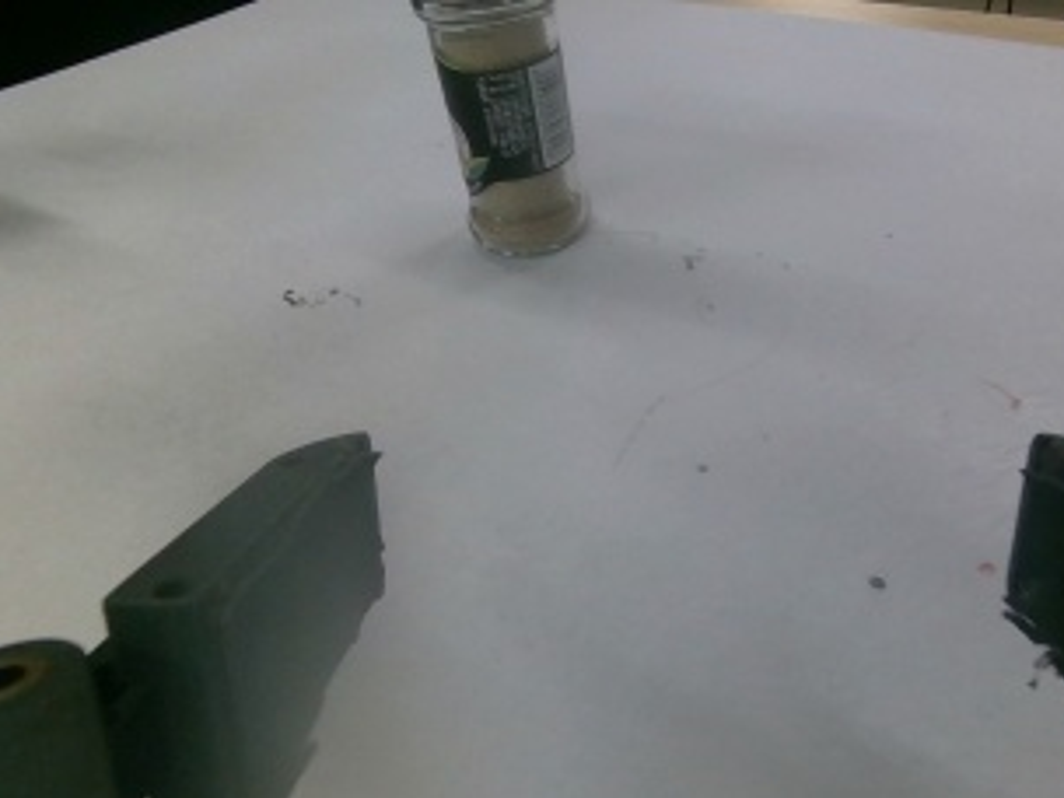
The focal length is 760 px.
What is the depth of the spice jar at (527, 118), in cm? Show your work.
True size ~ 3.3 cm
Edges: (458, 131), (568, 111)
Apparent size = sqrt((568 - 458)**2 + (131 - 111)**2) = 112 px
Distance from the camera = focal length * true size / apparent size = 760 * 3.3 / 112 = 22.4 cm
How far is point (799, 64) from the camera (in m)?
0.347
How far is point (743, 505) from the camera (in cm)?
16.8
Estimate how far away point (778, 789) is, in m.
0.125
